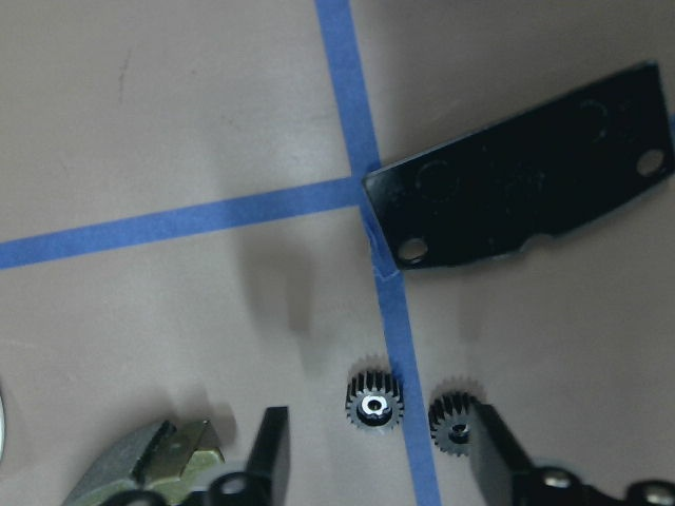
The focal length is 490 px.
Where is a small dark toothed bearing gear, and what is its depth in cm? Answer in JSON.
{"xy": [373, 405], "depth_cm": 18.5}
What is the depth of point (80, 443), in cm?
20.7
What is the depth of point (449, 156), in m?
0.149
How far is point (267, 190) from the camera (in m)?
0.165
